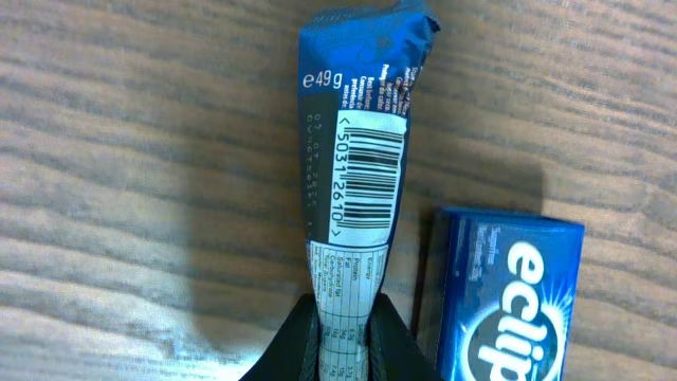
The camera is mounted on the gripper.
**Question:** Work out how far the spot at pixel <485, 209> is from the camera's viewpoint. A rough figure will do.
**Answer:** Approx. 110 mm

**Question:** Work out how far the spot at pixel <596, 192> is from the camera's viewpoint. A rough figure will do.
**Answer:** Approx. 117 mm

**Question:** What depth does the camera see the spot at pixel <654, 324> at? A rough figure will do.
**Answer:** Approx. 124 mm

